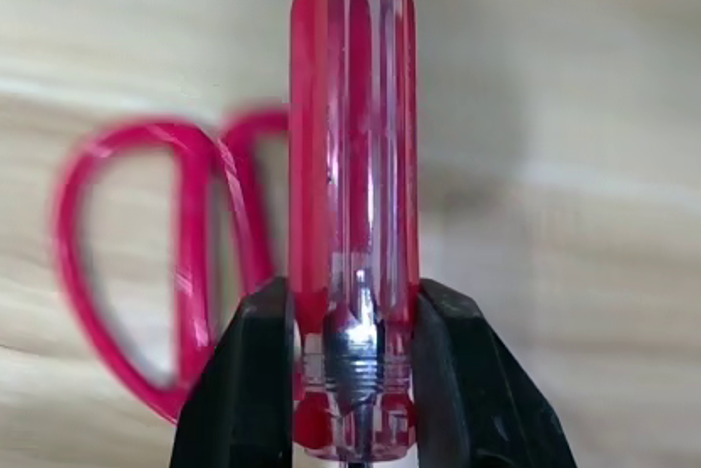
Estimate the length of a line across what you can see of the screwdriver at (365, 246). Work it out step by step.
True span ≈ 2.4 cm
Endpoints: (289, 246), (418, 246)
Span in pixels = 418 − 289 = 129 px
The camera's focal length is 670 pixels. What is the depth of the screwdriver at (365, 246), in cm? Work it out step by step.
Distance = focal length × true span / span in pixels = 670 × 2.4 / 129 = 12.5 cm
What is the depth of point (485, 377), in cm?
9.3
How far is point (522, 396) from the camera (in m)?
0.090
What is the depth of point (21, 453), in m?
0.166
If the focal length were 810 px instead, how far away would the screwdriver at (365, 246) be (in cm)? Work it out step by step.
Distance = focal length × true span / span in pixels = 810 × 2.4 / 129 = 15.1 cm
